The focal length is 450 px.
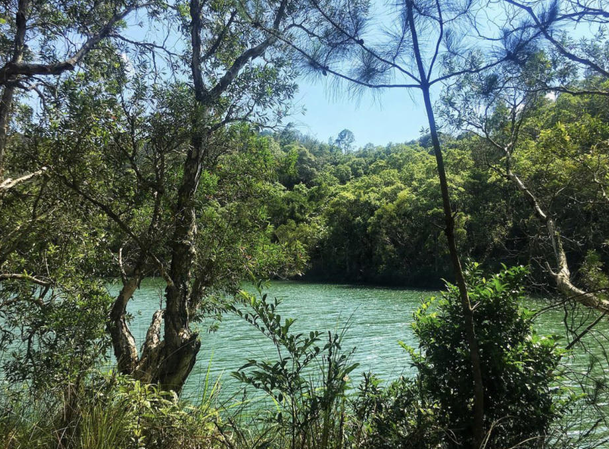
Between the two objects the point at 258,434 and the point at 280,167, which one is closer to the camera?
the point at 258,434

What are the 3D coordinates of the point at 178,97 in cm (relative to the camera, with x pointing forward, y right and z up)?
(358, -101, 101)

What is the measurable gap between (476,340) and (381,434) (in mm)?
619

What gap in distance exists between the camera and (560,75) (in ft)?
13.3

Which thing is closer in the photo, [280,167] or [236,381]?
[280,167]

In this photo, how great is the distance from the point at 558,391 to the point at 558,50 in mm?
1995

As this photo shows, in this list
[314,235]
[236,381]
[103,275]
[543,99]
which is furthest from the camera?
[314,235]

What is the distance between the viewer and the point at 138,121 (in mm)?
3393

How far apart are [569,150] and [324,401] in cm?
453

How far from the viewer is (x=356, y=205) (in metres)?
30.4

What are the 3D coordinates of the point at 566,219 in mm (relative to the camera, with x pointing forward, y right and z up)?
(12168, 7152, 127)

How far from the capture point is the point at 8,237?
314 cm

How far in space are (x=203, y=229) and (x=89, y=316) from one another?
1.66m

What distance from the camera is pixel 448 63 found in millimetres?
2461

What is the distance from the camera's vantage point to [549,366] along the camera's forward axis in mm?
2257

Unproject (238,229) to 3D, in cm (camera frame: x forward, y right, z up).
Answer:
(528, -78, -5)

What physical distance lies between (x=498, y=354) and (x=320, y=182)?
110 ft

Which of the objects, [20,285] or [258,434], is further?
[20,285]

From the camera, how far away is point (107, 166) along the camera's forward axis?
134 inches

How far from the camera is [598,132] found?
521 centimetres

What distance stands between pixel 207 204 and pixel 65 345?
73.9 inches

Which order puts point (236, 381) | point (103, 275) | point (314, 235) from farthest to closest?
1. point (314, 235)
2. point (236, 381)
3. point (103, 275)

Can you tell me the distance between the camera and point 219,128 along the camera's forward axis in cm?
438
